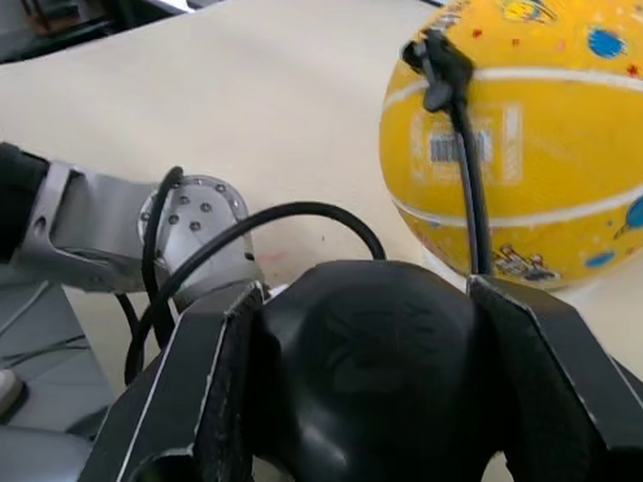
depth of the surface at (586,338) (inches): 2.7
the surface at (60,231)–the surface at (515,468) distance (inches): 9.4
the surface at (515,468) depth estimate (inches): 3.0
the surface at (412,337) distance from lens (inches): 3.0
